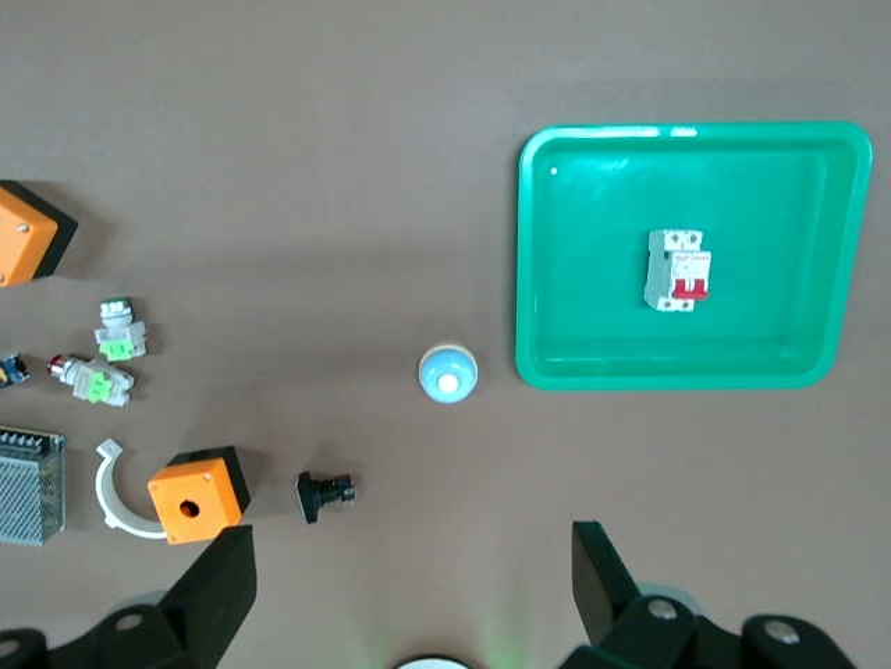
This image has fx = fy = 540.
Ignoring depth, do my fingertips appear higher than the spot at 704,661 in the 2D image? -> yes
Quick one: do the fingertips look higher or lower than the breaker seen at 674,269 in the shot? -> lower
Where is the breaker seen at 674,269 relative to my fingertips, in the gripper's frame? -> 22.3 centimeters right, 8.2 centimeters up, 34.4 centimeters forward
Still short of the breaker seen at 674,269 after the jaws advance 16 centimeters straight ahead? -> yes
